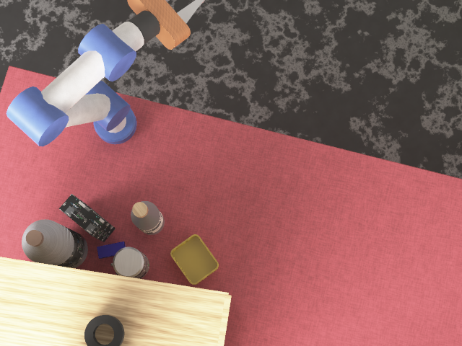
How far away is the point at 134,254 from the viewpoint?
1.585 meters

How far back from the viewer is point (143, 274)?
1649mm

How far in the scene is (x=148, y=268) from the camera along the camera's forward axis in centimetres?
168.2

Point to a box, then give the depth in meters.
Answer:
[86, 218], 1.561 meters

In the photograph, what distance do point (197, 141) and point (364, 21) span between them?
112.3 cm

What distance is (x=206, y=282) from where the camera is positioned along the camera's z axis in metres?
1.696

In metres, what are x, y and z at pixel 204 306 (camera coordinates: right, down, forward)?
(-0.041, 0.207, 1.154)

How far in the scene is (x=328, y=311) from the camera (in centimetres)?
168.5

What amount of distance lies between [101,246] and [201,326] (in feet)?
1.976

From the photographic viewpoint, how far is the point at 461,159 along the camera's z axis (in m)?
2.534

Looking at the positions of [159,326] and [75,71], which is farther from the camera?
[75,71]

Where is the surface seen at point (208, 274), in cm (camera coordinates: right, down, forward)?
(-5.1, 22.9, 167.3)

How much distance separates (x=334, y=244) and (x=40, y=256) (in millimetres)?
660

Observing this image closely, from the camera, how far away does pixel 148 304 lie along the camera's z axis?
3.788ft

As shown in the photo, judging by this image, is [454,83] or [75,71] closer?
[75,71]

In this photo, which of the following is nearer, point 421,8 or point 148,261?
point 148,261

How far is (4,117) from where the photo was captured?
176.1 centimetres

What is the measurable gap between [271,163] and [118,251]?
41.4cm
